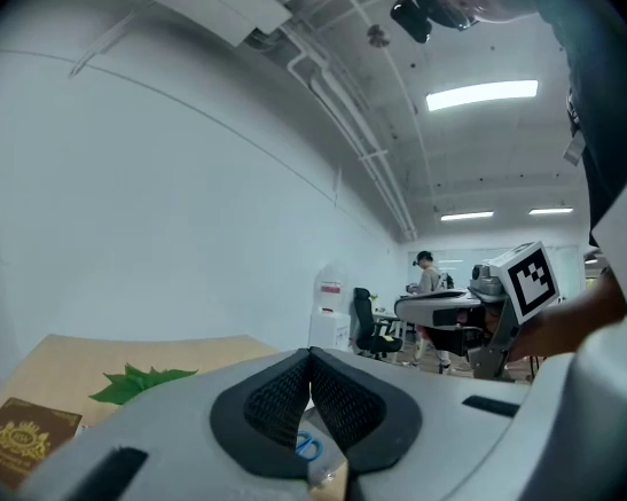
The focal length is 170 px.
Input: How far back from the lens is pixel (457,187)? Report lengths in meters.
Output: I'd say 3.662 m.
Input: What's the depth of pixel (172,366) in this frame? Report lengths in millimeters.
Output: Maybe 422 mm.
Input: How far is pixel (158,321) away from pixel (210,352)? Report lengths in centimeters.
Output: 36.9 cm or so.
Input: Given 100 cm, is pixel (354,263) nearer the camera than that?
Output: no
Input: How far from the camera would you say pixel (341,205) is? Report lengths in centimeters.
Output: 229.2 cm or so.
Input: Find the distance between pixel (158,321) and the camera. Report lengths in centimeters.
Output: I'd estimate 66.5 cm.
